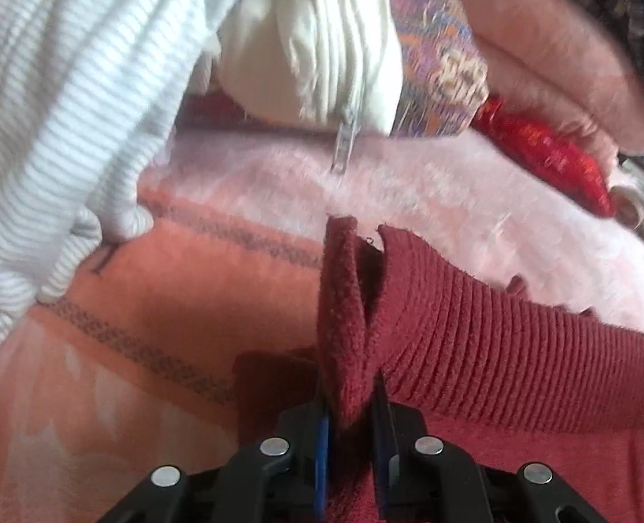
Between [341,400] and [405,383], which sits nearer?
[341,400]

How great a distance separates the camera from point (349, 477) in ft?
0.307

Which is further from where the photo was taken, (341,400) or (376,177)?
(376,177)

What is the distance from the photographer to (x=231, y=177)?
11.12 inches

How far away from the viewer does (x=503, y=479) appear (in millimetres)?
63

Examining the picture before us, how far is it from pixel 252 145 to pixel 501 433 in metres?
0.303

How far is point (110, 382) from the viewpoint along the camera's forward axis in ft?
0.517

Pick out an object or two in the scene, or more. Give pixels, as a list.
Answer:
- maroon sweater (523, 356)

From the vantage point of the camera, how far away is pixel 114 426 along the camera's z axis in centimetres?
14.3

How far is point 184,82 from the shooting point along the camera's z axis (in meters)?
0.174

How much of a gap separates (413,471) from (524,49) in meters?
0.633

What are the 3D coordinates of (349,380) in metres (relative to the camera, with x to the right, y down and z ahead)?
(0.008, 0.034, 0.099)

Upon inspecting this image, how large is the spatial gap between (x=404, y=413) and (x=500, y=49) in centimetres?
63.4

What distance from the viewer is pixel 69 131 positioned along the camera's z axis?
11.7cm

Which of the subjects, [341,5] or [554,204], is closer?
[341,5]

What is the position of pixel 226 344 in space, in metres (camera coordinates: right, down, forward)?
(-0.053, 0.045, 0.187)

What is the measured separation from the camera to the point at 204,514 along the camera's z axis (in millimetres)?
61

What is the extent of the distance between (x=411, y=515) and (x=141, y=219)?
231 mm
